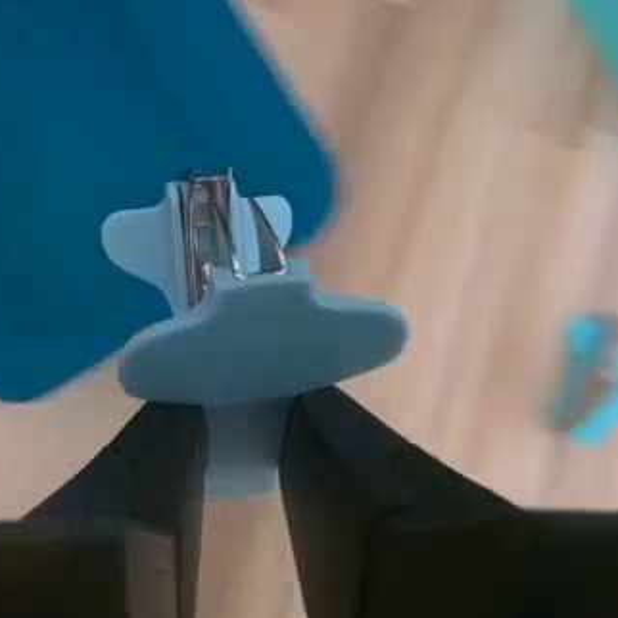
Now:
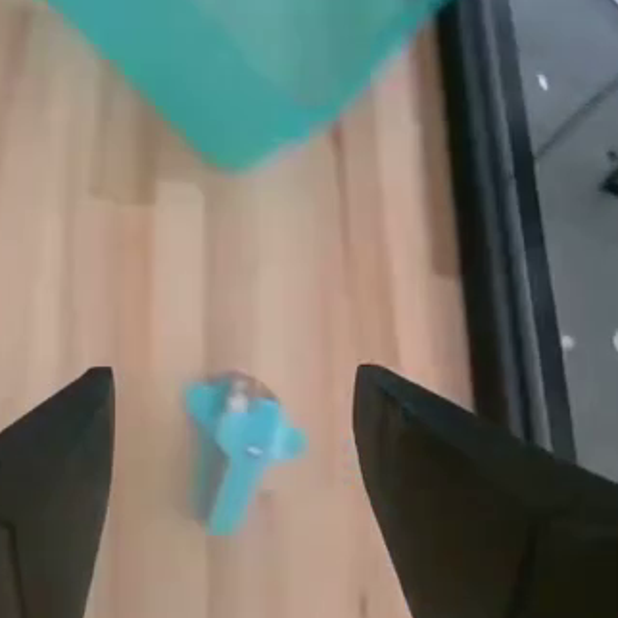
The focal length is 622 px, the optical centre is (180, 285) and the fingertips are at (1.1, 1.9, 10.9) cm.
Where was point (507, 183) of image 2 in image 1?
out of view
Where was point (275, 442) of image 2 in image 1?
out of view
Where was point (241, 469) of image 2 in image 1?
out of view
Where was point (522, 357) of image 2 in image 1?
out of view
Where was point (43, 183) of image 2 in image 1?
[493, 108]
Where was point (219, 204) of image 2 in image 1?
out of view
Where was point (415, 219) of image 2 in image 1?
out of view
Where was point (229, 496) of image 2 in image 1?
[602, 415]
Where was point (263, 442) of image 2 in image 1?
out of view
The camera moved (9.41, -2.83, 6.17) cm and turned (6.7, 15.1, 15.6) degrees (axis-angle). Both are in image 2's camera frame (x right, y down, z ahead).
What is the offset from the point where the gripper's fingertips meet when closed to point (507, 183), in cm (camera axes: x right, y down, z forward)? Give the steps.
Match in image 1: out of view, so can't triangulate
Estimated depth ≈ 30.0 cm
Right of the camera ≈ 15.9 cm
Down from the camera ≈ -5.0 cm
From the fingertips = (right, down, depth) − fingertips = (15.9, -5.0, 30.0) − (1.1, 1.9, 10.9) = (14.8, -6.9, 19.1) cm
Between the fingers? no
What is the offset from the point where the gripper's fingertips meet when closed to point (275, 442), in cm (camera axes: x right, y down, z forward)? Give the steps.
Match in image 1: out of view, so can't triangulate
Estimated depth ≈ 20.7 cm
Right of the camera = (x − centre x) × depth / focal length = (275 − 180) × 20.7 / 622 = 3.2 cm
Down from the camera = (y − centre y) × depth / focal length = (442 − 285) × 20.7 / 622 = 5.2 cm
From the fingertips = (right, down, depth) − fingertips = (3.2, 5.2, 20.7) − (1.1, 1.9, 10.9) = (2.1, 3.3, 9.8) cm
Between the fingers? no
